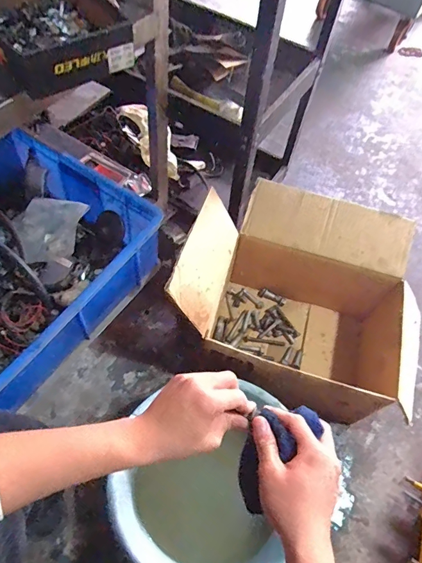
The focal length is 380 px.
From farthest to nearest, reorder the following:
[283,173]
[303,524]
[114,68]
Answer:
[283,173] > [114,68] > [303,524]

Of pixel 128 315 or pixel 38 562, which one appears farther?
pixel 128 315

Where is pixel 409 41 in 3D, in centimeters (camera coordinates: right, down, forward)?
(98.1, -117.7, 208.7)

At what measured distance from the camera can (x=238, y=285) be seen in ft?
3.64

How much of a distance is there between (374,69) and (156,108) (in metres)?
1.55

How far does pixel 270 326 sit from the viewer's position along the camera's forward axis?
103.3 centimetres

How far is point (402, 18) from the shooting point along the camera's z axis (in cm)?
184.0

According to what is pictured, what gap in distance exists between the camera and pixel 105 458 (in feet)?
1.14

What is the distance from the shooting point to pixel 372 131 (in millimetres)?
1617

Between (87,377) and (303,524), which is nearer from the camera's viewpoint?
(303,524)

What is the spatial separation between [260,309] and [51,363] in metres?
0.58

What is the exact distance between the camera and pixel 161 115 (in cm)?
80.0

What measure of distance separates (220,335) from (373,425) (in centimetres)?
43.8

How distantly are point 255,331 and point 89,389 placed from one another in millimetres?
456

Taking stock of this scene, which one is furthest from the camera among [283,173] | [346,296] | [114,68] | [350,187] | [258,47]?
[350,187]

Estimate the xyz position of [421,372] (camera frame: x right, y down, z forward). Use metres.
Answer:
(0.564, 0.249, 1.036)

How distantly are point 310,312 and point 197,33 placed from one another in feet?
2.55

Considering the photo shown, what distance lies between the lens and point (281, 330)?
3.384 feet

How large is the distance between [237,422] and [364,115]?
5.305 ft

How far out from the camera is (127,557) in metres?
0.59

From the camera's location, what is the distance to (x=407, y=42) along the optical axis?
207.0 centimetres

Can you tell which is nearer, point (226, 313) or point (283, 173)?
point (226, 313)

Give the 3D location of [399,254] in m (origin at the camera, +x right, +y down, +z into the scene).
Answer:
(0.443, -0.059, 0.938)
